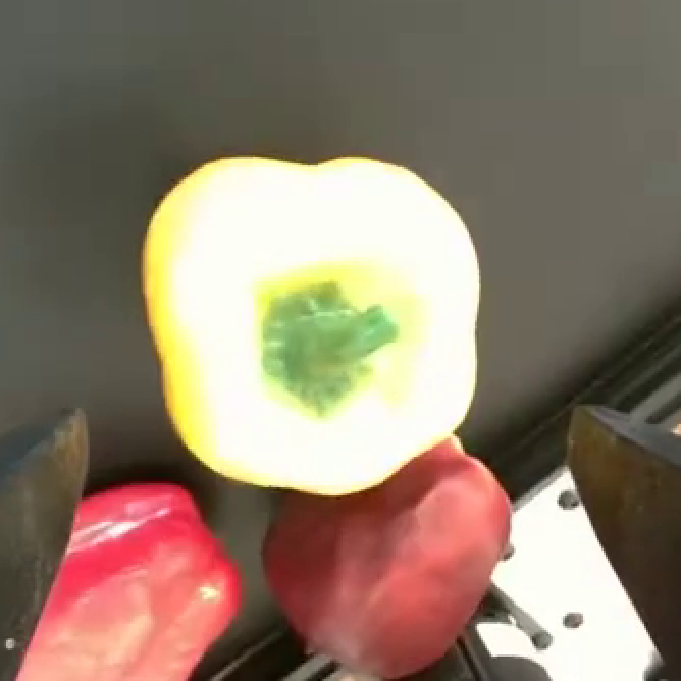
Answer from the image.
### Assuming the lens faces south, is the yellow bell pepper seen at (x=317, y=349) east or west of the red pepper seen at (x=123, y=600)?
west

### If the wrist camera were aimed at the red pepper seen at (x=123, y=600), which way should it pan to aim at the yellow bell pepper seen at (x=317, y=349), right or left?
right

